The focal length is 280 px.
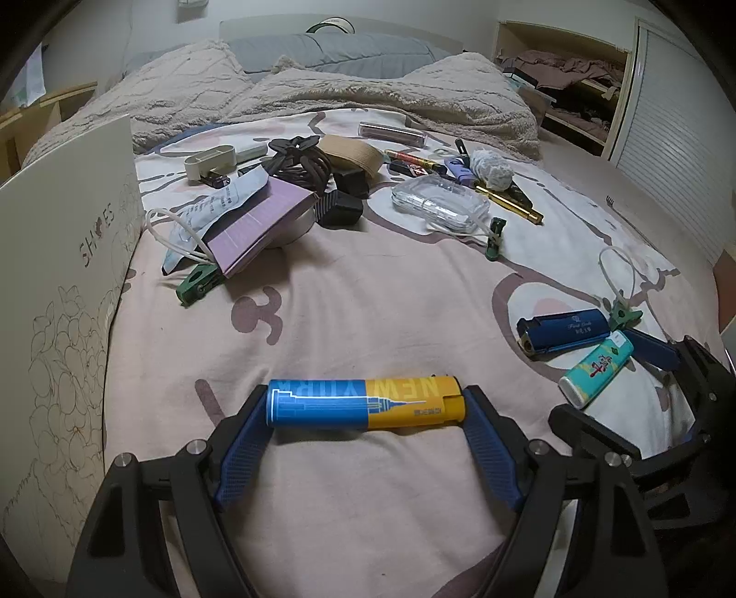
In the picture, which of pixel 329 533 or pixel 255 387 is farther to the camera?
pixel 255 387

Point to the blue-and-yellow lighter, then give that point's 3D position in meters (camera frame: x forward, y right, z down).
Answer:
(364, 405), at (0.101, 0.000, 0.033)

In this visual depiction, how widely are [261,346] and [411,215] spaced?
6.11 inches

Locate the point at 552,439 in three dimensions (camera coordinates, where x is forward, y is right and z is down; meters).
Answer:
(0.099, 0.085, 0.056)

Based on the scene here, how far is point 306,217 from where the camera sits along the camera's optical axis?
0.583 ft

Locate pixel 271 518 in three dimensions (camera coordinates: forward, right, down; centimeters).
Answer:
(7.4, -3.2, 6.8)

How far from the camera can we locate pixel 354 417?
9.9 cm

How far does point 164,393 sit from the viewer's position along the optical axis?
0.327ft

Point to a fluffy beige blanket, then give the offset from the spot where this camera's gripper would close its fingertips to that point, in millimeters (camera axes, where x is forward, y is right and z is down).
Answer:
(368, 92), offset (267, 6, -441)

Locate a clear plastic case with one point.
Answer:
[437,205]

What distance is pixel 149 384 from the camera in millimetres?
102

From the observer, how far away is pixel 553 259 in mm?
193

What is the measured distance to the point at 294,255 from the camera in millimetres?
164

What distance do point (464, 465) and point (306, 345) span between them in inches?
3.29

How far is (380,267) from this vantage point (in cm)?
16.4

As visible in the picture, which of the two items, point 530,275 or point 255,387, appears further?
point 530,275

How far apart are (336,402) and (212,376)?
0.06 meters

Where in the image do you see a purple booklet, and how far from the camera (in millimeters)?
(262,221), 140 millimeters

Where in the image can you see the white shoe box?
(69, 294)

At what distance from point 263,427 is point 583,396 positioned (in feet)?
0.48

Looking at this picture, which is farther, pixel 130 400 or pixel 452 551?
pixel 130 400

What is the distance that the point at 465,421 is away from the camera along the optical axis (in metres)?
0.10

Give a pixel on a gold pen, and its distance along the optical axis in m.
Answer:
(509,205), 0.244 m
